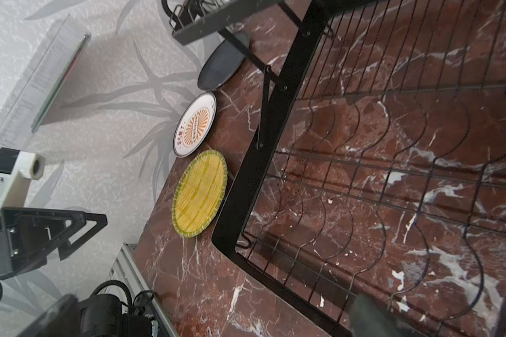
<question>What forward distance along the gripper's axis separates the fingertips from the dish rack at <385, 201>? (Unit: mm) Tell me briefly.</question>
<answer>Something like 192 mm.</answer>
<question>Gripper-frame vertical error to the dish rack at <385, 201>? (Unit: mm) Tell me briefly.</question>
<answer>Go 97 mm down.</answer>
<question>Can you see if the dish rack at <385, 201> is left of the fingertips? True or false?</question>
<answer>False</answer>
